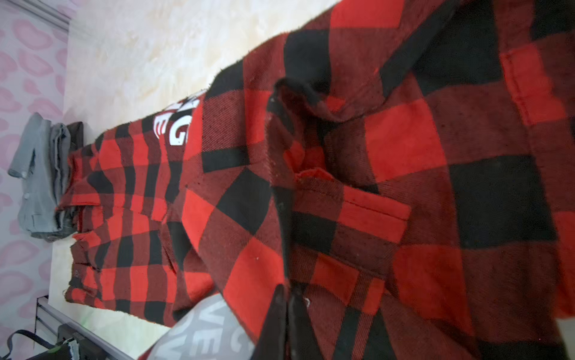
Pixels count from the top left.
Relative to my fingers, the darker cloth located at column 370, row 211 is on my right.
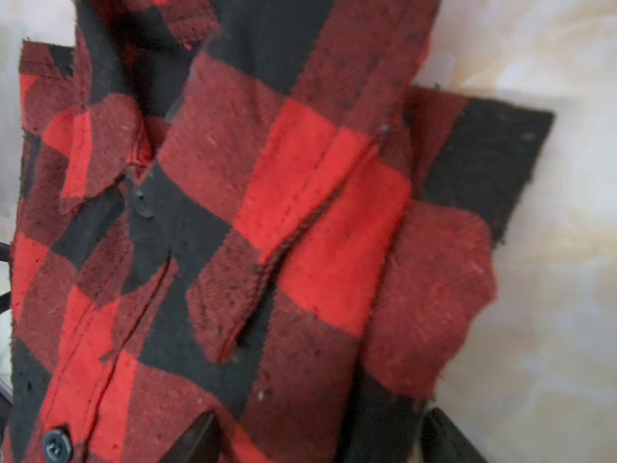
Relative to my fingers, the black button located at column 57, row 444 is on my left.
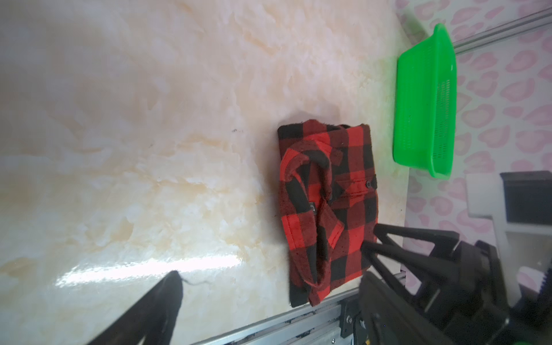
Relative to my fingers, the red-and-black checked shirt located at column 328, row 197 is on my right.
